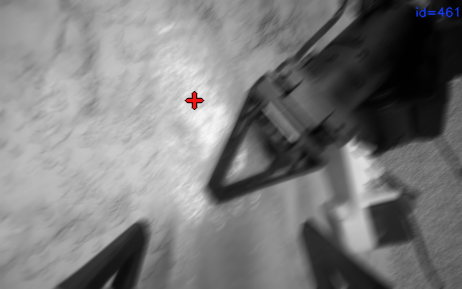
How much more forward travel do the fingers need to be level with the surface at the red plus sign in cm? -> 13.0cm ahead.
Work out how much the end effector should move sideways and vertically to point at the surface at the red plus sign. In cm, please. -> Needs 3.9cm to the left and 4.3cm up to point at the surface at the red plus sign.
